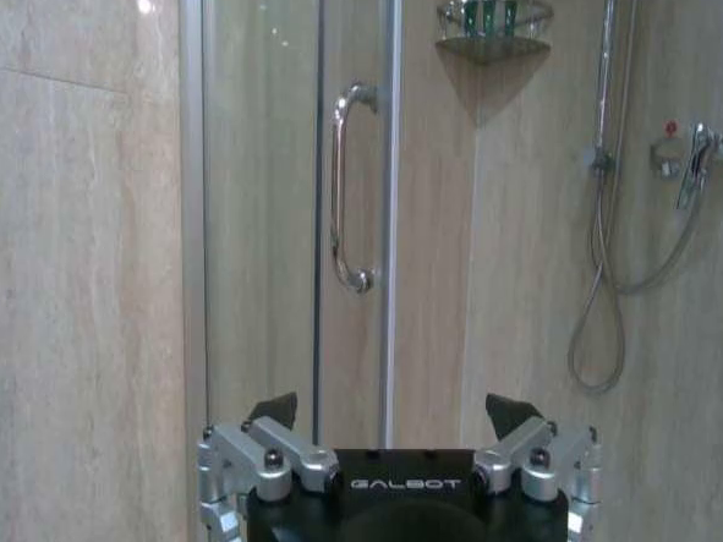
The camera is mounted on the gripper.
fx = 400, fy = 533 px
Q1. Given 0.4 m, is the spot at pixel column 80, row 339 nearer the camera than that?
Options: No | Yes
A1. No

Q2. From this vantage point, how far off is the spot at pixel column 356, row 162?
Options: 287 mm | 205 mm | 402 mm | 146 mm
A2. 402 mm

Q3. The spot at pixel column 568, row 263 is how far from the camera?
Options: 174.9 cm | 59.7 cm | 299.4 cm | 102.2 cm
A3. 102.2 cm

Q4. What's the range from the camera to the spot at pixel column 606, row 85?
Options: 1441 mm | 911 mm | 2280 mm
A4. 911 mm

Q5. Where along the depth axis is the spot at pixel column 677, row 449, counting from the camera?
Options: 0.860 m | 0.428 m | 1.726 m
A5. 0.860 m

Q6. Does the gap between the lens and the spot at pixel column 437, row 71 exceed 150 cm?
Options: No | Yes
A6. No

